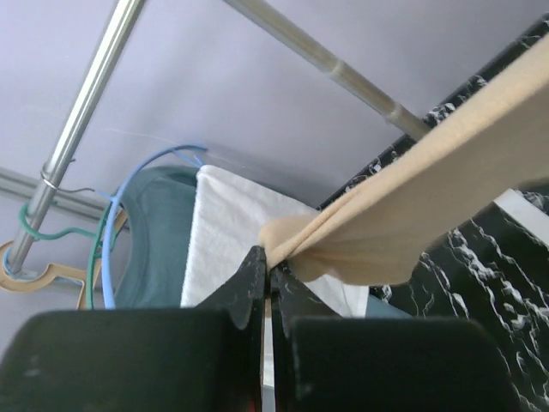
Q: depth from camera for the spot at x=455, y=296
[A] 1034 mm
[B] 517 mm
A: B
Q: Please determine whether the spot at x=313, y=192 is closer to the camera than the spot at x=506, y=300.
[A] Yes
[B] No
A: B
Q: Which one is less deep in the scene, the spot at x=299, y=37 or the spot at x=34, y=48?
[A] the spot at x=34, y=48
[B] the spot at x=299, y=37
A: B
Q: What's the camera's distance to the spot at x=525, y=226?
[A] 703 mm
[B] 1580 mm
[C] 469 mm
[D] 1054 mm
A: C
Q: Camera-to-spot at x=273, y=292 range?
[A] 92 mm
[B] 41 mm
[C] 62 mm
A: A
